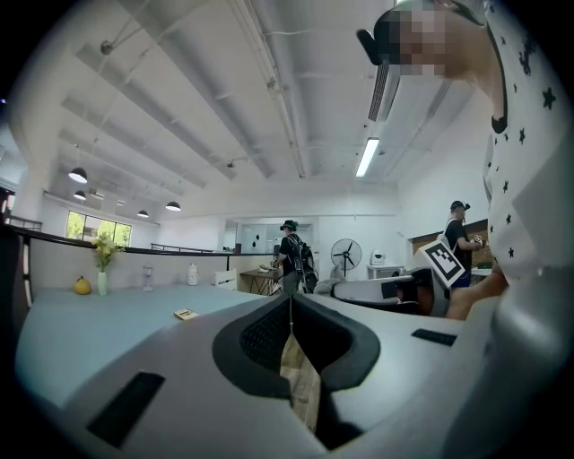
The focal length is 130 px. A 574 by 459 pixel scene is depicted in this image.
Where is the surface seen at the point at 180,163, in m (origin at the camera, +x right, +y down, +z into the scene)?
(-3.394, -2.036, 3.384)

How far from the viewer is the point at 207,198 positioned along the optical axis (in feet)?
15.662

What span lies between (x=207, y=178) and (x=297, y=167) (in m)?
3.316

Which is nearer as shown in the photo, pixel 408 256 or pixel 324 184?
pixel 408 256

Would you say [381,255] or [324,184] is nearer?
[381,255]

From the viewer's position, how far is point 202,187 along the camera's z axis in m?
4.644

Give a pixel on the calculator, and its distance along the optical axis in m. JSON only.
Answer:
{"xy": [186, 314], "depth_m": 0.449}

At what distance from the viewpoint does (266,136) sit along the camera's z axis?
2.770 meters

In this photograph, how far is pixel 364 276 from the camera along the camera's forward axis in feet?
10.632

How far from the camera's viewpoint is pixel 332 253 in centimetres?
333.5

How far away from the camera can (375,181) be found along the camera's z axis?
366.2 centimetres

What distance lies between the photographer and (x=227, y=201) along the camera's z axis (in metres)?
4.601

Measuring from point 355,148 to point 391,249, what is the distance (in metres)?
2.849

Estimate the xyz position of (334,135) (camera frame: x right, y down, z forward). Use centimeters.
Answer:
(100.2, -199.0, 250.7)

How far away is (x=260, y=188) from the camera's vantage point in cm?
445.1

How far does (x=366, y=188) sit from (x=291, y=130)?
2.793 m

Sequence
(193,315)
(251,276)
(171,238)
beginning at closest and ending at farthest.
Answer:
(193,315) < (251,276) < (171,238)

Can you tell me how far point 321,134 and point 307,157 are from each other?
0.761m
